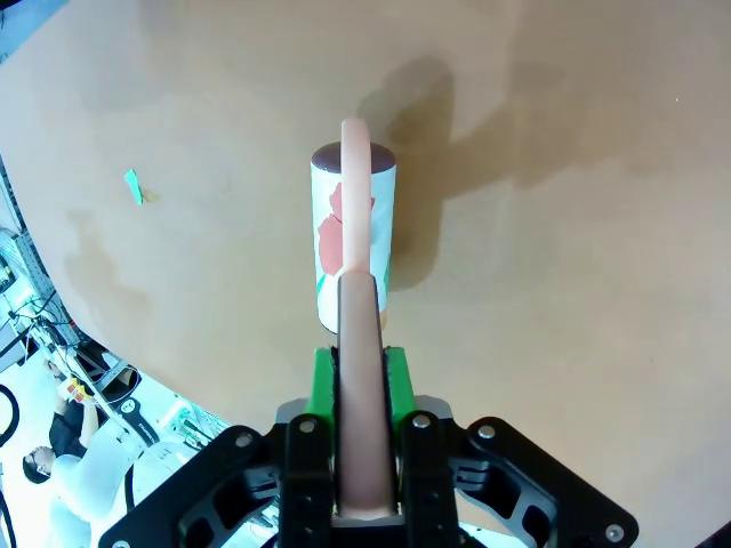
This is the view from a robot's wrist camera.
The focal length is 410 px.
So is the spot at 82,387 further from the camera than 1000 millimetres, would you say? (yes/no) Yes.
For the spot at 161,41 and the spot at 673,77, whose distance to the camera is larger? The spot at 161,41.
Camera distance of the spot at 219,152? 278 millimetres.
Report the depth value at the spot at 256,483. 98 millimetres.
